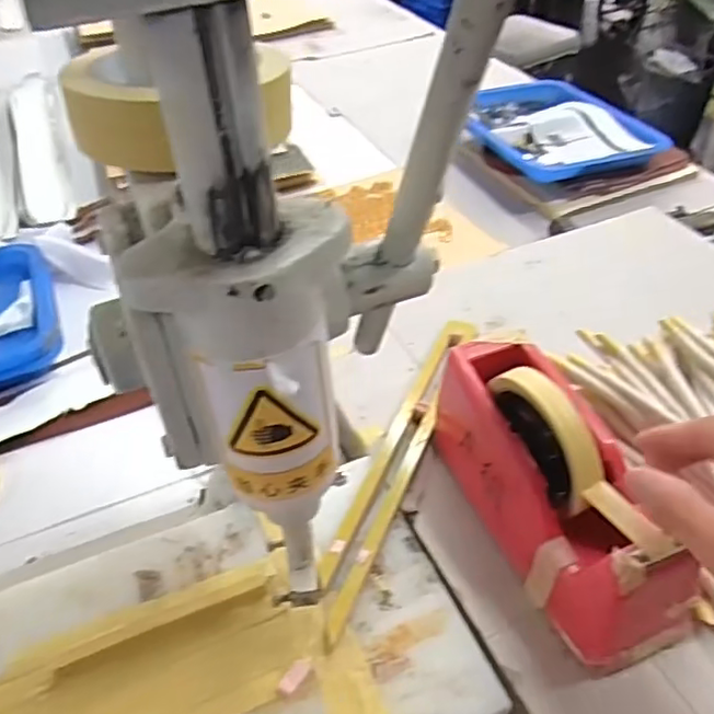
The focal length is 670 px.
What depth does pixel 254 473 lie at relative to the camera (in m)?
0.30

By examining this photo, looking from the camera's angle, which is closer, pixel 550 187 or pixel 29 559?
pixel 29 559

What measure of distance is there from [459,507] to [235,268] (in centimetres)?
30.2

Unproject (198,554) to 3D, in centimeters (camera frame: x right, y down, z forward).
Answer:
(-10.8, 13.4, 45.3)

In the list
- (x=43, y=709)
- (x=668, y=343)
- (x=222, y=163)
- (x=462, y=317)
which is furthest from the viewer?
(x=462, y=317)

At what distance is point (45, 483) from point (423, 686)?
15.07 inches

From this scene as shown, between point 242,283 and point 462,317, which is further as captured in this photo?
point 462,317

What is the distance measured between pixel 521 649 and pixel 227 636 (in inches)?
7.00

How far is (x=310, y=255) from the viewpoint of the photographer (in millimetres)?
240

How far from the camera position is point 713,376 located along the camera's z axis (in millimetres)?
482

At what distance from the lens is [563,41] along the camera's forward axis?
1939 mm

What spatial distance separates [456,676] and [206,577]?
171mm

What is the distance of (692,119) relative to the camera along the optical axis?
2093 millimetres

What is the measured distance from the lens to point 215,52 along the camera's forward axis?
7.53 inches

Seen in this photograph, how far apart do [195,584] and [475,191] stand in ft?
2.16

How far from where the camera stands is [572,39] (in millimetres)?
1940

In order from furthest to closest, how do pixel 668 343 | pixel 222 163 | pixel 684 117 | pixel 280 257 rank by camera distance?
pixel 684 117
pixel 668 343
pixel 280 257
pixel 222 163

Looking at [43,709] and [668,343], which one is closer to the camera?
[43,709]

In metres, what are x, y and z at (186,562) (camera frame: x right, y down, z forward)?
(-0.115, 0.138, 0.450)

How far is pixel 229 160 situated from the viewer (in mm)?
215

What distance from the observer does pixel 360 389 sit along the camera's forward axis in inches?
22.40

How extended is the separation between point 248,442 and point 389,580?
7.80 inches

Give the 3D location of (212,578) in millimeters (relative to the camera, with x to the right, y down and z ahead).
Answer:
(-95, 146, 440)
